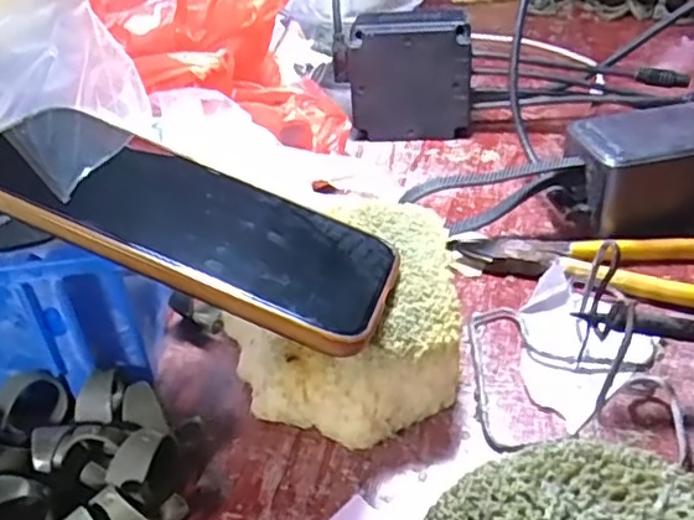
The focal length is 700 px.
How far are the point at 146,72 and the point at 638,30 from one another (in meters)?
0.442

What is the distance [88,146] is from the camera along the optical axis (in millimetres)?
318

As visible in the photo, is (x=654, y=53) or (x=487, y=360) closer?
(x=487, y=360)

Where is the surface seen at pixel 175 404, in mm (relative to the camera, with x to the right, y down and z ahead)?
(-72, 61, 295)

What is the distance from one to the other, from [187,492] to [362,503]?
65 mm

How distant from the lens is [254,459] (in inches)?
10.56

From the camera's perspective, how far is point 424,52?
1.450 feet

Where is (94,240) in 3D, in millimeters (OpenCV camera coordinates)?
(-85, -7, 237)

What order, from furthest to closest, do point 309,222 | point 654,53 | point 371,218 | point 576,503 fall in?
point 654,53 → point 371,218 → point 309,222 → point 576,503

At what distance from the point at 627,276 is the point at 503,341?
68 millimetres

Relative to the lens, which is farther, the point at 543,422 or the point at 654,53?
the point at 654,53

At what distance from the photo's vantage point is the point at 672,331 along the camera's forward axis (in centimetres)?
26.2

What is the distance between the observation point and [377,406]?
26.2 centimetres

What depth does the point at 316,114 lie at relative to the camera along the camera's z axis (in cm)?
43.4

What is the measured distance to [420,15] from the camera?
45.2 cm

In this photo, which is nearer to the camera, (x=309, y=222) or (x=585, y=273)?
(x=309, y=222)

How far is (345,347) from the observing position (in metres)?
0.235

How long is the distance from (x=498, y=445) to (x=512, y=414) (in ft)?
0.055

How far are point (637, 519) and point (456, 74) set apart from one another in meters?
0.319

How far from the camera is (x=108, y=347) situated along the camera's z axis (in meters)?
0.283

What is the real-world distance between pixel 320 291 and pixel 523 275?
0.448 feet

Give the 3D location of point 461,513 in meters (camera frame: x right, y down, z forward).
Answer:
(0.031, 0.069, 0.192)

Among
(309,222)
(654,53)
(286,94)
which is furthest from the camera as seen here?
(654,53)
